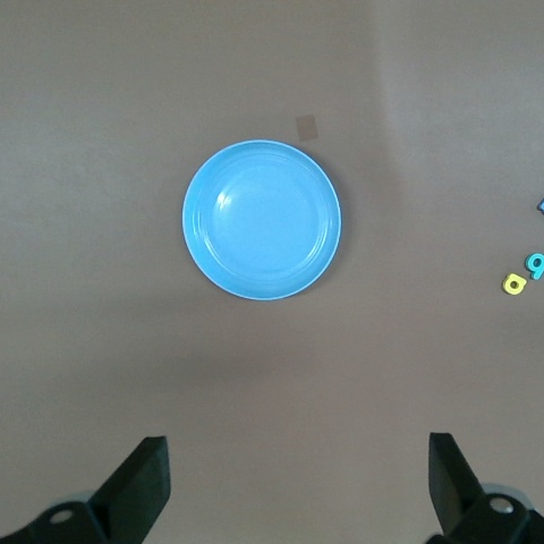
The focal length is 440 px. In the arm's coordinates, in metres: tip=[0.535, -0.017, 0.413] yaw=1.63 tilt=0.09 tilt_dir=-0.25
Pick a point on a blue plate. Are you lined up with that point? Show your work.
Blue plate: pixel (261, 214)
Spot straight below the gripper: (330, 268)
Gap right in the image ≈ -0.086 m
Gap up in the image ≈ 0.071 m
Image right, in the arm's axes = (cos(yaw), sin(yaw)) = (cos(1.63), sin(1.63)) = (-0.059, 0.998)
Image up, in the arm's axes = (-sin(yaw), cos(yaw)) = (-0.998, -0.059)
Move = gap right · image right + gap up · image up = -0.086 · (-0.059, 0.998) + 0.071 · (-0.998, -0.059) = (-0.066, -0.090) m
New position = tip + move = (0.535, -0.017) + (-0.066, -0.090) = (0.469, -0.107) m
Distance to move = √((-0.066)² + (-0.090)²) = 0.112 m
Lined up (within 0.02 m)? 0.112 ≥ 0.02, so no
